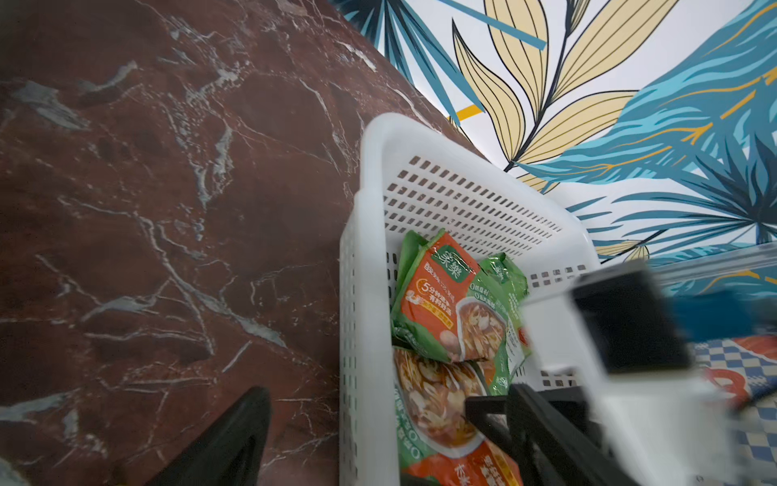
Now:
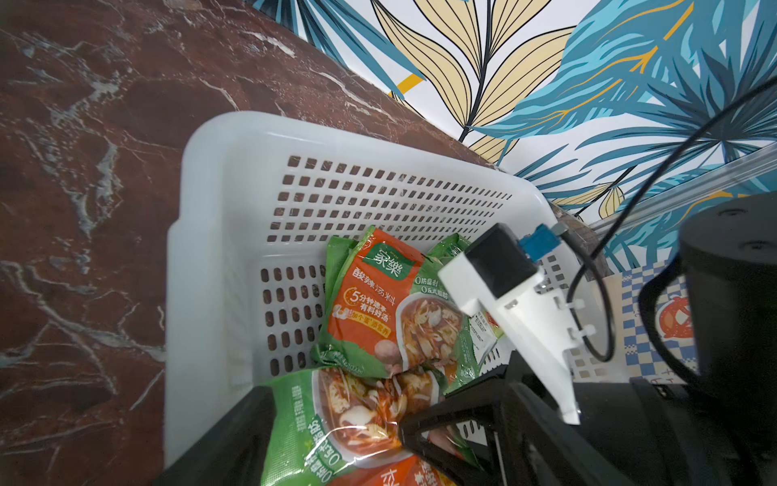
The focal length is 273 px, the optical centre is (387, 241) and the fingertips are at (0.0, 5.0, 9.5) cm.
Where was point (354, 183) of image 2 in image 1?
[447, 188]
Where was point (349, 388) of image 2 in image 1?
[411, 373]
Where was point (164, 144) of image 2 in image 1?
[268, 134]
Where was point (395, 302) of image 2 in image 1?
[454, 300]
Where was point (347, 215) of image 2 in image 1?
[428, 214]
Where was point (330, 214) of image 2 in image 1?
[417, 210]
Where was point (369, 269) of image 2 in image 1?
[436, 267]
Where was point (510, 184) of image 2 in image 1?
[564, 218]
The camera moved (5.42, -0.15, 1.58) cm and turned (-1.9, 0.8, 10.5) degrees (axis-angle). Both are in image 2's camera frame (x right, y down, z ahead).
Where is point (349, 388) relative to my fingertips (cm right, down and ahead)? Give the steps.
Same point in image 1: (411, 373)
Lens distortion: small
Without the rotation = (411, 373) rotated by (1.9, -0.8, -10.5) degrees = (429, 356)
Disparity in x = 429 - 349 = 80 px
Pixels from centre = 429 - 387 = 42 px
Depth = (focal length * move right - pixels from centre * move ahead) / disparity = (273 * 5.42 - 42 * 1.58) / 80 = (1479.66 - 66.36) / 80 = 1413.3 / 80 = 17.7 cm
Right of the camera ≈ -2.5 cm
Down from the camera ≈ 9.0 cm
Offset = (right, down, depth) - fingertips = (-2.5, 9.0, 17.7) - (0.0, 5.0, 9.5) = (-2.5, 4.0, 8.2) cm
Would closing now pinch that exact spot? no
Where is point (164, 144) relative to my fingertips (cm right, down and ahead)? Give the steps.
Same point in image 1: (268, 134)
Lens distortion: small
Without the rotation = (268, 134) rotated by (1.9, -0.8, -10.5) degrees = (243, 147)
Disparity in x = 243 - 164 = 79 px
Pixels from centre = 243 - 387 = -144 px
Depth = (focal length * move right - pixels from centre * move ahead) / disparity = (273 * 5.42 - (-144) * 1.58) / 79 = (1479.66 - (-227.52)) / 79 = 1707.18 / 79 = 21.6 cm
Right of the camera ≈ -17.7 cm
Down from the camera ≈ -7.2 cm
Offset = (right, down, depth) - fingertips = (-17.7, -7.2, 21.6) - (0.0, 5.0, 9.5) = (-17.7, -12.2, 12.1) cm
Would closing now pinch that exact spot? no
